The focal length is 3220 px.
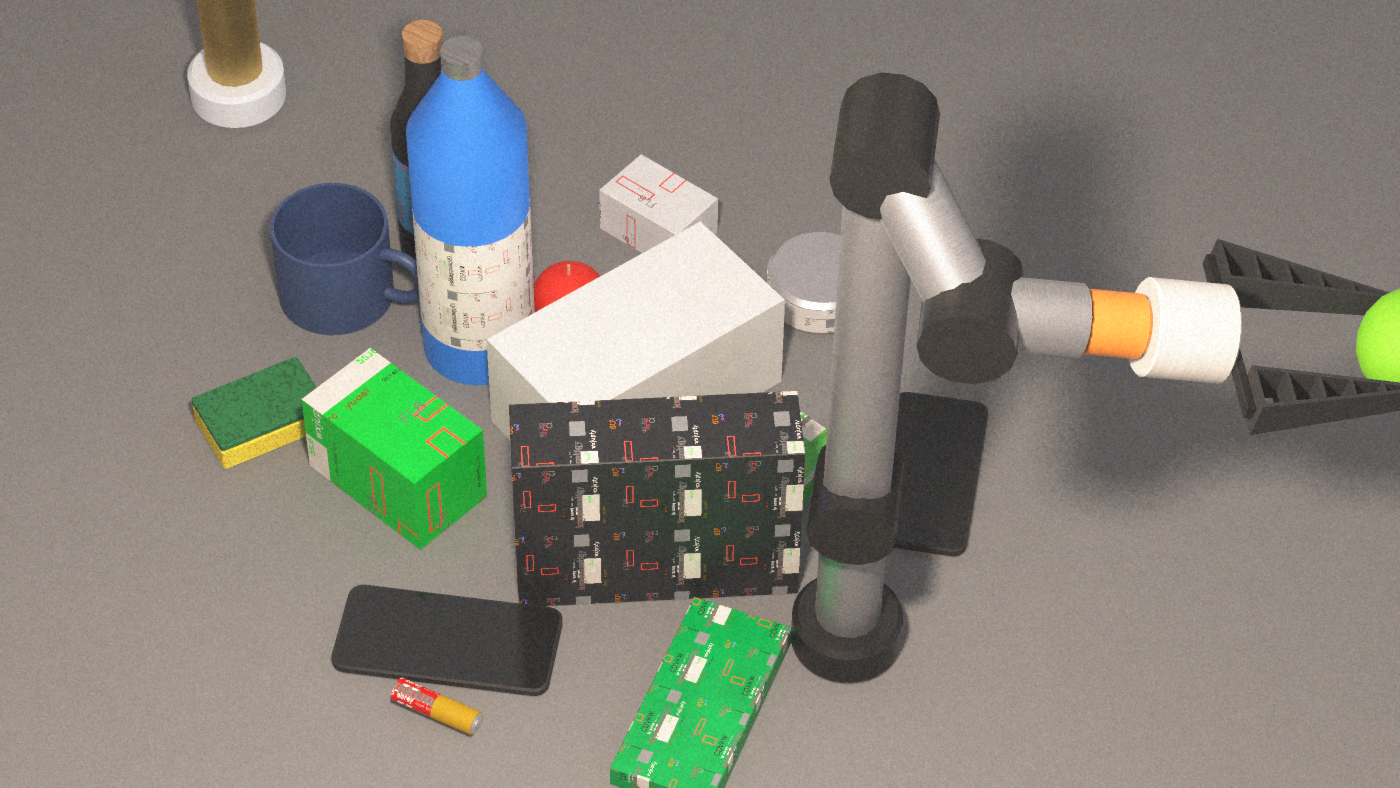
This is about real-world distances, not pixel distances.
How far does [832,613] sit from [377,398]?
37.9 centimetres

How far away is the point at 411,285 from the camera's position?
2.562m

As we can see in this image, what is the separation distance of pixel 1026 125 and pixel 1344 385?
2.447ft

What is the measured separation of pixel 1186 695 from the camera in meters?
2.306

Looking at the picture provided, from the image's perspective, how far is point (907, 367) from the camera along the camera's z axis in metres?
2.510

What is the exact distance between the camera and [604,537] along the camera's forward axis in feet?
7.534

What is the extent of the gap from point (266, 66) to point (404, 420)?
0.450 metres

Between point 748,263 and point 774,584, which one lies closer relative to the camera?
point 774,584

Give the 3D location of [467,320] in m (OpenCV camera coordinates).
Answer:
(-0.176, -0.056, 2.438)

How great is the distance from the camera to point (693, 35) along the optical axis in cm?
275.8

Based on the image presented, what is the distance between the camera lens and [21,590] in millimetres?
2358

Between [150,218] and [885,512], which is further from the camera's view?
[150,218]

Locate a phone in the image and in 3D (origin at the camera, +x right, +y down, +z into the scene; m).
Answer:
(448, 640), at (-0.181, 0.178, 2.321)

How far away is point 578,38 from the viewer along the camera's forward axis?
2.755 meters

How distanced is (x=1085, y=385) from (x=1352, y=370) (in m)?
0.211

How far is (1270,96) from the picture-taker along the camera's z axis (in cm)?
271.5

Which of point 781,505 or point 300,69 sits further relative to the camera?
point 300,69

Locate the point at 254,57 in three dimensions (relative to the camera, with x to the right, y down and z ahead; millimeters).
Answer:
(-367, -277, 2650)
